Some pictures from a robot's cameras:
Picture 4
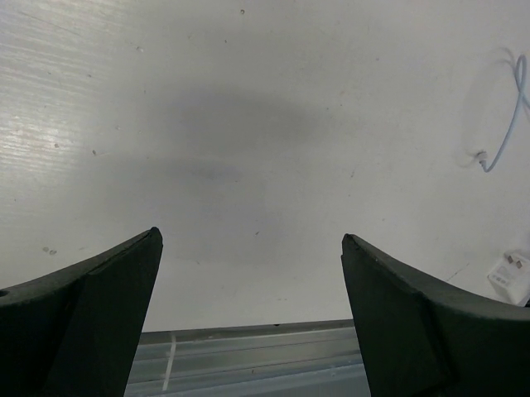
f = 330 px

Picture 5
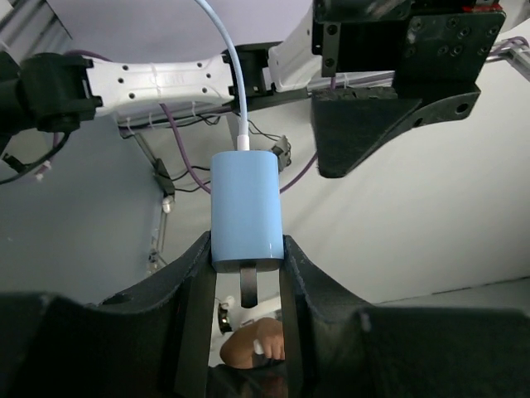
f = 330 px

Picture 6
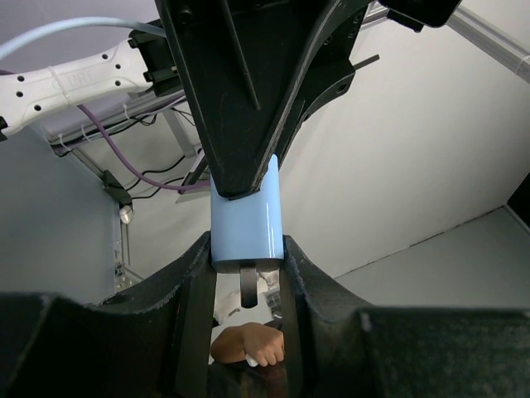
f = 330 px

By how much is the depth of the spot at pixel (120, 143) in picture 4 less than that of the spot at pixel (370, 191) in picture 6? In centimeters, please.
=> 139.0 centimeters.
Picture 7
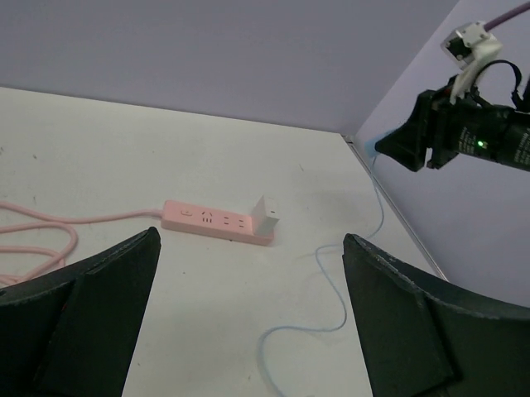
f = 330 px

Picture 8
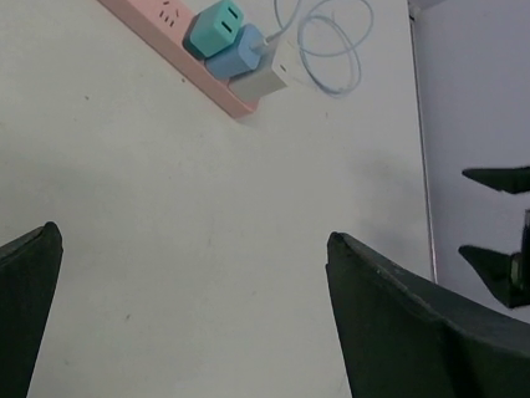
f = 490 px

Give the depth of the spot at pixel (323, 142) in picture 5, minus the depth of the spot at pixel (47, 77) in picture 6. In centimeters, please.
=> -22.6 centimeters.
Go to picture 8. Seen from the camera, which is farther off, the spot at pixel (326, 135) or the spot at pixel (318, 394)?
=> The spot at pixel (326, 135).
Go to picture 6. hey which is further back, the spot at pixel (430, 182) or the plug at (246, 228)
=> The spot at pixel (430, 182).
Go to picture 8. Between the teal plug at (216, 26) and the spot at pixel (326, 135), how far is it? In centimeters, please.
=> 26.4 centimeters.
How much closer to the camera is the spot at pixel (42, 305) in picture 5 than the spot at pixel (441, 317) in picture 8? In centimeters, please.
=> 5.3 centimeters.
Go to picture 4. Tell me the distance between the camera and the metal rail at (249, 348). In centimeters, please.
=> 35.5 centimeters.
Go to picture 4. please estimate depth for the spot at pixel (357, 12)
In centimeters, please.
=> 25.4 centimeters.
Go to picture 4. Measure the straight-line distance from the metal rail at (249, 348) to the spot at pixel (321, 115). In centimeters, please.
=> 25.7 centimeters.
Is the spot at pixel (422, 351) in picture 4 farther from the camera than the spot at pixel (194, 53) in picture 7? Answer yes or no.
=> No.
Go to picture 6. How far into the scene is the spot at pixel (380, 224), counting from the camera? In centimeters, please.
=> 194.5 centimeters.
